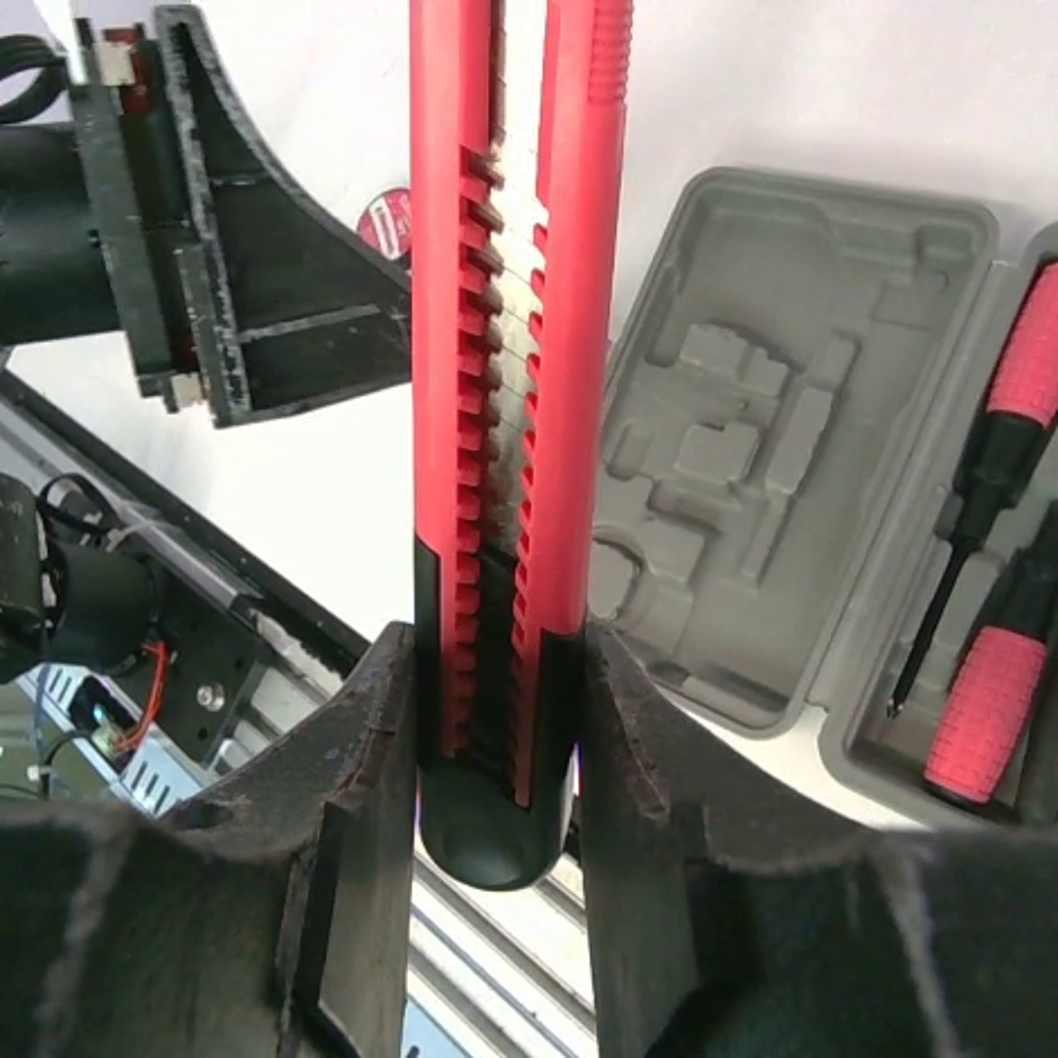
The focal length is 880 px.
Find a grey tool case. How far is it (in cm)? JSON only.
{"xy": [809, 350], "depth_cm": 33.7}
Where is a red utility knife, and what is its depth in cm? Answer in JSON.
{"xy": [518, 79], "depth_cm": 9.6}
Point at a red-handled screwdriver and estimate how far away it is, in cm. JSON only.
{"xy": [1054, 327], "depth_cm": 28.1}
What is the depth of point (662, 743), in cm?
9.3
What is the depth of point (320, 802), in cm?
7.7
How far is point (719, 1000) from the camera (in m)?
0.058
